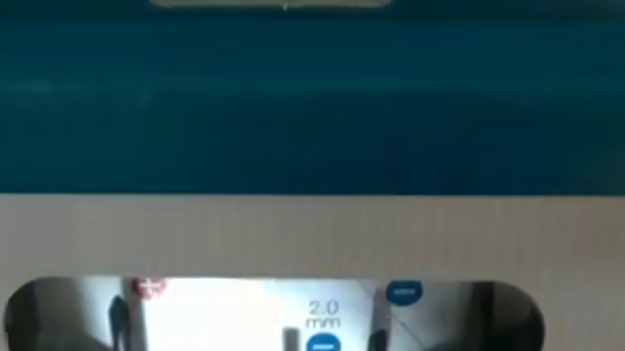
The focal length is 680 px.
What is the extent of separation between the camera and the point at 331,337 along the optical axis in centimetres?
7.8

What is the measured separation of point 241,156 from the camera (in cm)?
5.4

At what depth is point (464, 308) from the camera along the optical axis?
0.08m

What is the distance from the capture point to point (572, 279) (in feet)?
0.19

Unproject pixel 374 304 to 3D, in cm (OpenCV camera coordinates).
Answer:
(0.7, 1.5, 7.7)

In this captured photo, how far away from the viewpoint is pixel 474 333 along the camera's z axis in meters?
0.08

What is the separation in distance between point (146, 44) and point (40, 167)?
15 mm

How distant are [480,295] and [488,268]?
0.02 metres

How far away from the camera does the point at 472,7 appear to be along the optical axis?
70 millimetres

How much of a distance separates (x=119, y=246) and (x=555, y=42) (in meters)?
0.04

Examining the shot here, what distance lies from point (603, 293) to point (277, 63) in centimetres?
3.4

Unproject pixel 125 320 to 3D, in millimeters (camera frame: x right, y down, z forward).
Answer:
(-22, 17, 75)

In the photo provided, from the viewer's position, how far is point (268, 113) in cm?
5.3

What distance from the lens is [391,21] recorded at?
0.223 feet

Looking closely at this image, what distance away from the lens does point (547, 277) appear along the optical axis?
58 millimetres

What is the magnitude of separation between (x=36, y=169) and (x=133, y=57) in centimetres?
1.3

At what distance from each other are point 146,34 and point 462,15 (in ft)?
0.10

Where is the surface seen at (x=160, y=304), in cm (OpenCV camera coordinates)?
(-1.7, 1.5, 7.6)
